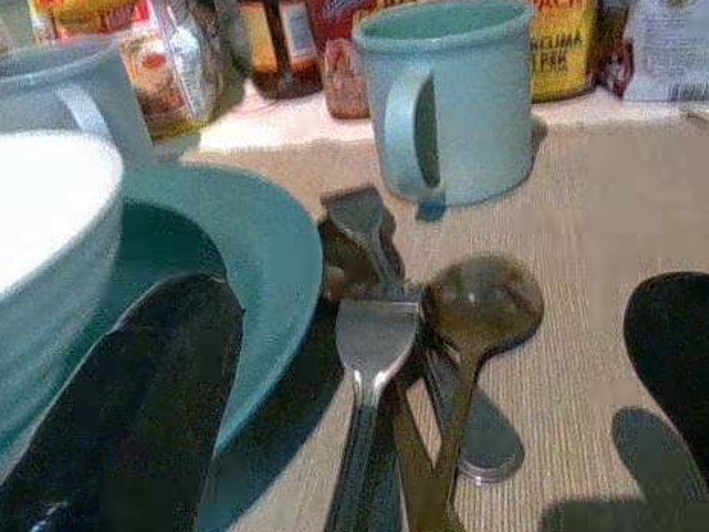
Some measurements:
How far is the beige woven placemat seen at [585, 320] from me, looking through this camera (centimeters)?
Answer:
20.0 cm
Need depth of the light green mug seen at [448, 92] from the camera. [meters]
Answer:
0.244 m
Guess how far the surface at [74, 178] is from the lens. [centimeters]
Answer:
21.8 cm
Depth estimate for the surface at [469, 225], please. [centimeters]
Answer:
26.0 cm
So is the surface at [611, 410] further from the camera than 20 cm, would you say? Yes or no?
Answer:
No
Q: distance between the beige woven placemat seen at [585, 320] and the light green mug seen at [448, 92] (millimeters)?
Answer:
105 mm
